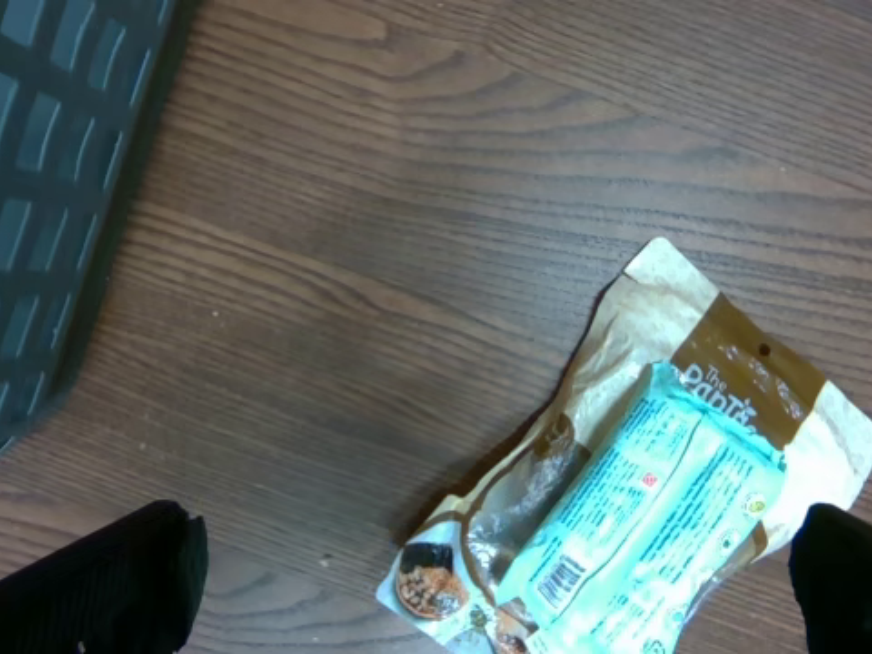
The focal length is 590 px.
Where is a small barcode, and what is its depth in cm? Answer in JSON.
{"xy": [562, 580], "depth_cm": 25.6}
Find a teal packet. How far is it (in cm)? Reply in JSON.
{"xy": [667, 500], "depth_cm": 25.2}
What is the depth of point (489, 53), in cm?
29.2
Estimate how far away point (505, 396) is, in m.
0.302
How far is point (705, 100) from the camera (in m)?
0.295
